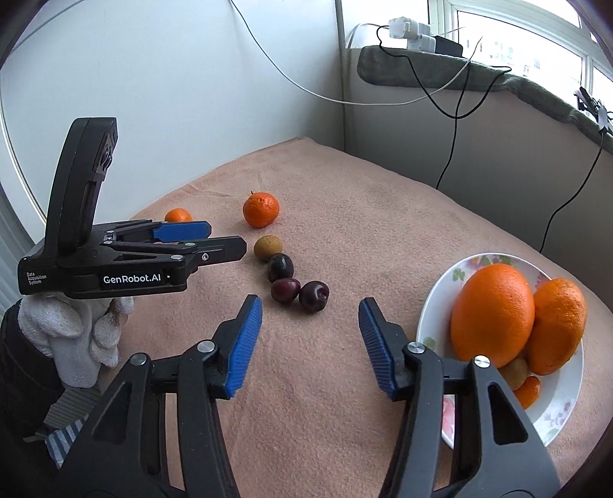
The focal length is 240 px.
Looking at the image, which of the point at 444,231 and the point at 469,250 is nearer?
the point at 469,250

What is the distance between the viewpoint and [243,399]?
13.4cm

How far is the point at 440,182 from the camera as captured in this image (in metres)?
0.394

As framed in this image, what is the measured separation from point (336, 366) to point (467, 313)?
0.315ft

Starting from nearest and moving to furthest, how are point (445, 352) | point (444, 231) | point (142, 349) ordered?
point (445, 352)
point (142, 349)
point (444, 231)

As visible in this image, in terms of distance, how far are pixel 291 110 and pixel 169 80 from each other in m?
0.243

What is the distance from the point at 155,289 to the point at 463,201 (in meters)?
0.471

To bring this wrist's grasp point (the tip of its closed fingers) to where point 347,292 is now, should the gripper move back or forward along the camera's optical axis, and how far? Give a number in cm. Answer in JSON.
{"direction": "forward", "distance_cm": 6.7}

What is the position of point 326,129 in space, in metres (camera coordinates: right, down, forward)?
(0.044, -0.258, 0.496)

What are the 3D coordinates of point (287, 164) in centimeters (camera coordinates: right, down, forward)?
(-3.3, -12.6, 37.0)

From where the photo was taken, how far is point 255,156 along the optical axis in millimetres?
399

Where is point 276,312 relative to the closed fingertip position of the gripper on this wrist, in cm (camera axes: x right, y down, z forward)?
(-2.6, 2.1, 5.8)

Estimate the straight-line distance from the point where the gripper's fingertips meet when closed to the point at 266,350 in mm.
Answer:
64

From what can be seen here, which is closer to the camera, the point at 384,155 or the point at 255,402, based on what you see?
the point at 255,402

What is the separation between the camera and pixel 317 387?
14.0 cm

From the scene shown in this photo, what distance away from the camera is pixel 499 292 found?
0.105 metres

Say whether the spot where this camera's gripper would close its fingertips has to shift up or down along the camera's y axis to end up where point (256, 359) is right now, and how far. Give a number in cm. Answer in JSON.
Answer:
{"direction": "down", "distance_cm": 5.1}

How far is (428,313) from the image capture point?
141 millimetres

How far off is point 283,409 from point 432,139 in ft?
1.489

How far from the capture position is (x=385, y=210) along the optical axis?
0.870 ft

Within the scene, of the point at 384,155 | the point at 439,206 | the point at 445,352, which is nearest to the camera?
the point at 445,352

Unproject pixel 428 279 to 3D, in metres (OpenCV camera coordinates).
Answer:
(0.108, 0.033, 0.191)

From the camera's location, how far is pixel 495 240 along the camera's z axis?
0.214m

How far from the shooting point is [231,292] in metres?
0.202

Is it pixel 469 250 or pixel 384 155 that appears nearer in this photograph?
pixel 469 250

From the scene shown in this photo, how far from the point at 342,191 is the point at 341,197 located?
1.3 centimetres

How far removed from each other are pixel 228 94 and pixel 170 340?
352 mm
